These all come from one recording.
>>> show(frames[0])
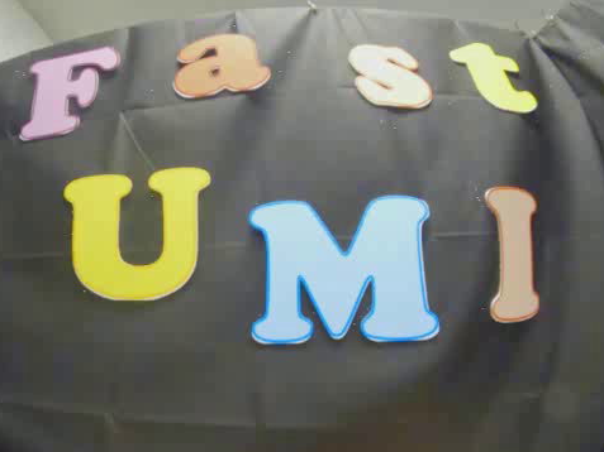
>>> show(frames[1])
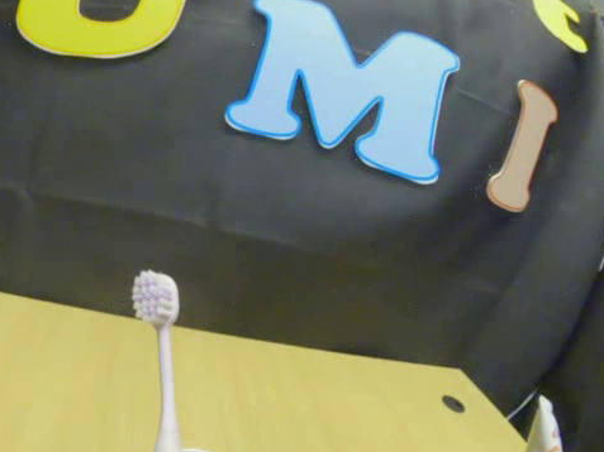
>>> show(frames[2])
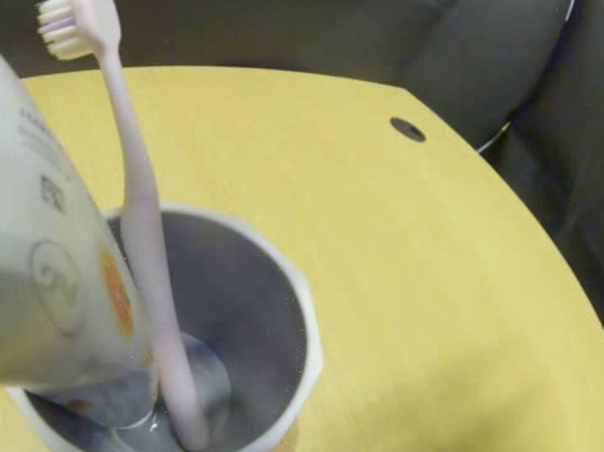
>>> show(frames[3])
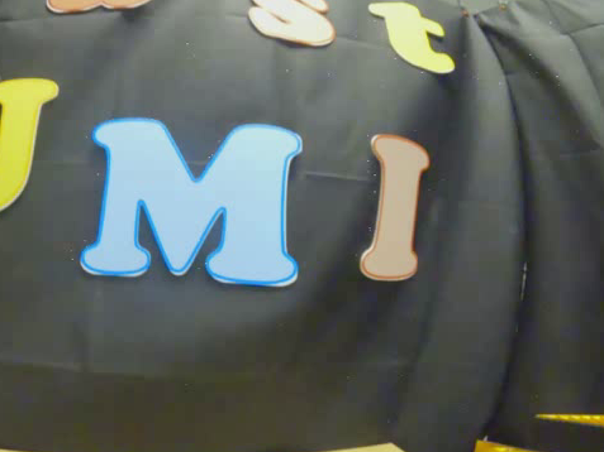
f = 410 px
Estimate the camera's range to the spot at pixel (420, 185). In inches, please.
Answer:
29 inches
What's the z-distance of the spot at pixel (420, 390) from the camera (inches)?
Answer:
28 inches
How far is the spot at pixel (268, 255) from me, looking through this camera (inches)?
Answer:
25 inches
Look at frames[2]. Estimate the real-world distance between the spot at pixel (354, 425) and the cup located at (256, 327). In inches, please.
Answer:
6 inches
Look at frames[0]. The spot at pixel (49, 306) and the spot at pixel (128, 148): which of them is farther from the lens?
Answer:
the spot at pixel (128, 148)
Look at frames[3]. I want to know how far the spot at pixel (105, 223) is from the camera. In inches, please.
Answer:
21 inches
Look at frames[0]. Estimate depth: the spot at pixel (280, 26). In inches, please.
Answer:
34 inches
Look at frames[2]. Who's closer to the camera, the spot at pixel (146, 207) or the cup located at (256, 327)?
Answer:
the spot at pixel (146, 207)
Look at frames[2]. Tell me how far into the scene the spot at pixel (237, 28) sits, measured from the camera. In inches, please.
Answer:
18 inches
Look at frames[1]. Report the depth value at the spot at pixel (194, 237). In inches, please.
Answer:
25 inches
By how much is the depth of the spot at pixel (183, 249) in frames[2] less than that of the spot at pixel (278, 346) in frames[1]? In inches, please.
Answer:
23 inches
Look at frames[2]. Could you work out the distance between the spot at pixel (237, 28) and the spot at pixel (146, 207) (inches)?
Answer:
18 inches
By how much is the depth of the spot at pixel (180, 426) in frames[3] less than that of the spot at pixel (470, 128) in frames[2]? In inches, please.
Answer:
8 inches
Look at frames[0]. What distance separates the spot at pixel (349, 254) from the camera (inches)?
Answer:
29 inches
